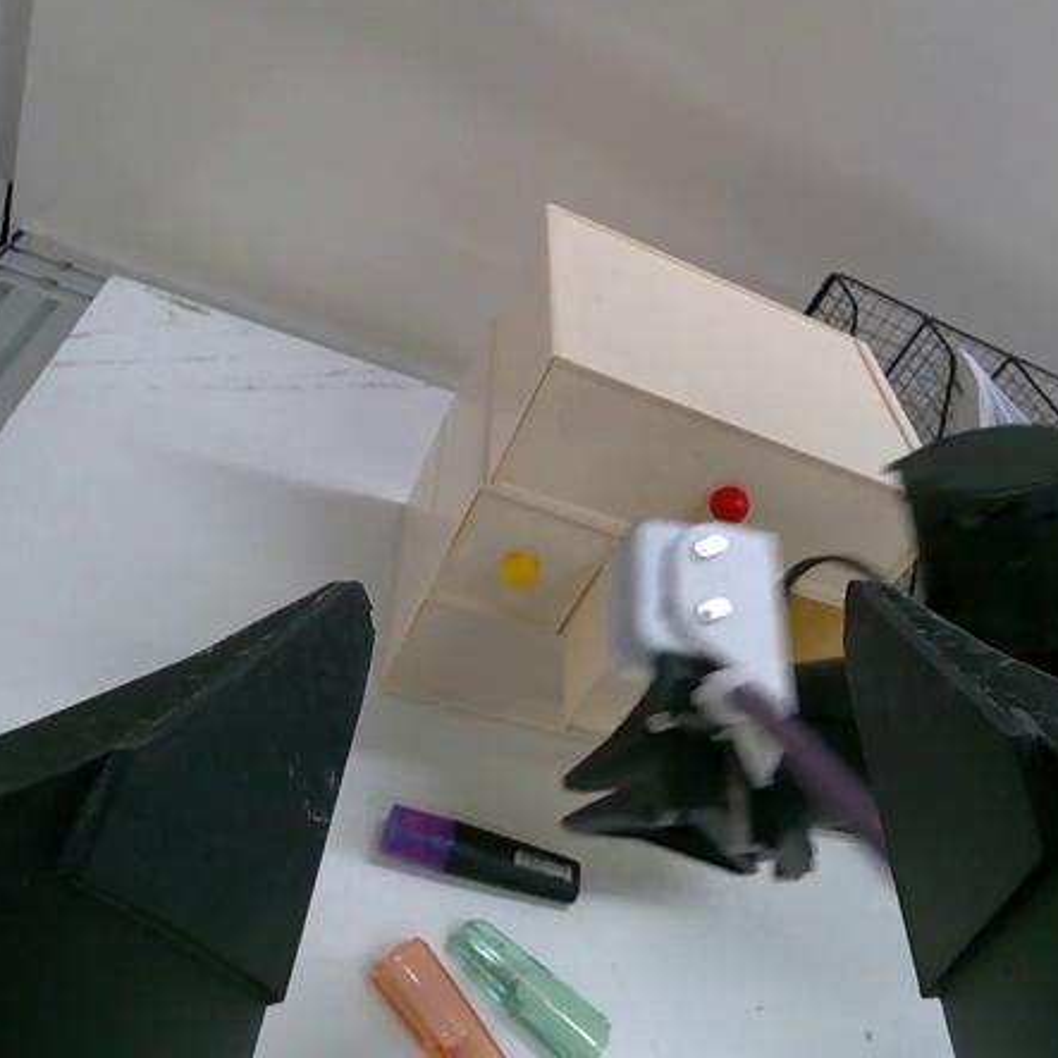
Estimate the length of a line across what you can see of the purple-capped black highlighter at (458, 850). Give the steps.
Physical span ~ 10.4 cm
Edges: (386, 829), (578, 885)
Apparent span = sqrt((578 - 386)**2 + (885 - 829)**2) = 200 px
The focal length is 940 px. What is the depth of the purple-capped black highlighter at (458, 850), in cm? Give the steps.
Depth = focal length * physical span / apparent span = 940 * 10.4 / 200 = 48.9 cm
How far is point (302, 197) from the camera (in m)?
0.70
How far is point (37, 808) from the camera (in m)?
0.07
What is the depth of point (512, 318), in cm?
50.1
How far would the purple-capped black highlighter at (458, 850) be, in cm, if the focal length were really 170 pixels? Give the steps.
Depth = focal length * physical span / apparent span = 170 * 10.4 / 200 = 8.8 cm
